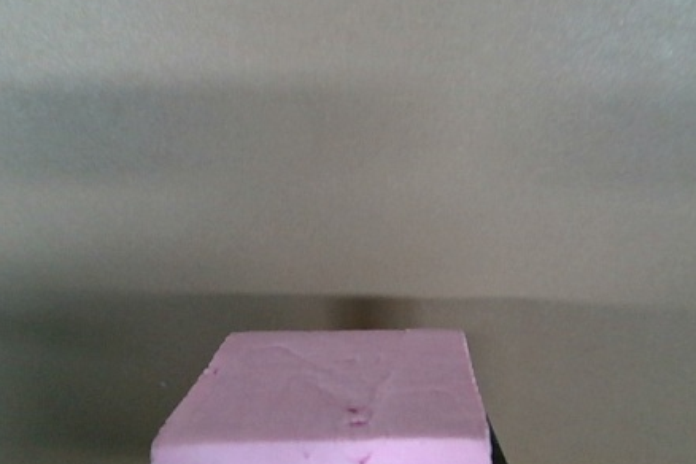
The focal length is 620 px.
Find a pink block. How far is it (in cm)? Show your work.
Pixel: (321, 461)
Opposite edges: (153, 460), (490, 460)
Size in pixels = 490 - 153 = 337 px
Actual size: about 6.0 cm
Distance = focal length * actual size / size in pixels = 620 * 6.0 / 337 = 11.0 cm
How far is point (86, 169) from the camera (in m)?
0.203
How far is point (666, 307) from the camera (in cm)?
20.0
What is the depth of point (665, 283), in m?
0.198
